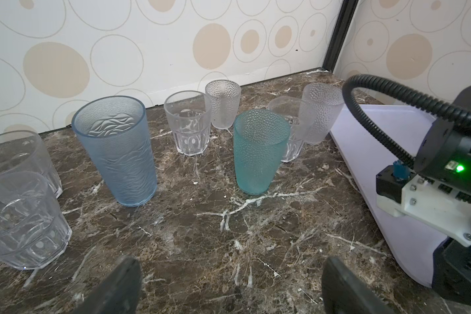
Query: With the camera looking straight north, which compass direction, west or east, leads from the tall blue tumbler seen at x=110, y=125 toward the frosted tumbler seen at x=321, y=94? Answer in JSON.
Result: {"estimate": "east"}
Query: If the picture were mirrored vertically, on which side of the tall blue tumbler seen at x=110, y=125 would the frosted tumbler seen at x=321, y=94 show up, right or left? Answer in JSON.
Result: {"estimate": "right"}
